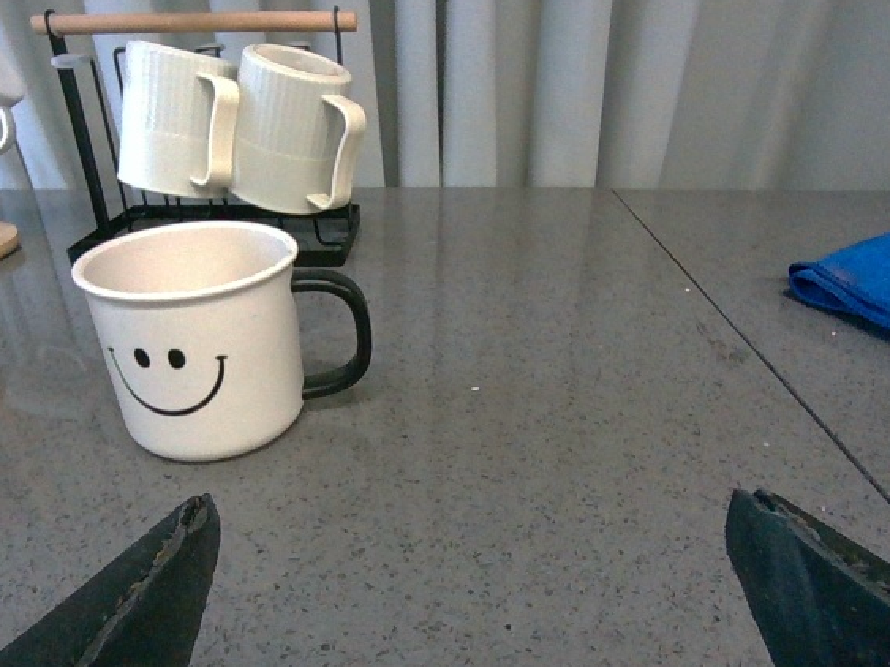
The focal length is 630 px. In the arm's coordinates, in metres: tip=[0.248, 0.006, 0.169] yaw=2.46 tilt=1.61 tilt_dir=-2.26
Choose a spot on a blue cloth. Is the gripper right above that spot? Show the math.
Blue cloth: at (860, 280)
Spot straight below the gripper: below the image
Offset right in the image ≈ 0.283 m
Offset up in the image ≈ 0.299 m
Image right, in the arm's axes = (cos(yaw), sin(yaw)) = (cos(2.46), sin(2.46)) = (-0.777, 0.630)
Image up, in the arm's axes = (-sin(yaw), cos(yaw)) = (-0.630, -0.777)
Move = offset right × image right + offset up × image up = 0.283 × (-0.777, 0.630) + 0.299 × (-0.630, -0.777) = (-0.408, -0.054) m
Goal = tip + move = (0.248, 0.006) + (-0.408, -0.054) = (-0.160, -0.048) m
Length of the move = √((-0.408)² + (-0.054)²) = 0.412 m
Lined up (within 0.02 m)? 0.412 ≥ 0.02, so no
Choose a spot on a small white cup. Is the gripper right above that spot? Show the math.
Small white cup: at (177, 113)
Spot straight below the gripper: below the image
Offset right in the image ≈ -0.162 m
Offset up in the image ≈ 0.387 m
Image right, in the arm's axes = (cos(yaw), sin(yaw)) = (cos(2.46), sin(2.46)) = (-0.777, 0.630)
Image up, in the arm's axes = (-sin(yaw), cos(yaw)) = (-0.630, -0.777)
Move = offset right × image right + offset up × image up = -0.162 × (-0.777, 0.630) + 0.387 × (-0.630, -0.777) = (-0.118, -0.403) m
Goal = tip + move = (0.248, 0.006) + (-0.118, -0.403) = (0.130, -0.397) m
Length of the move = √((-0.118)² + (-0.403)²) = 0.420 m
Lined up (within 0.02 m)? 0.420 ≥ 0.02, so no
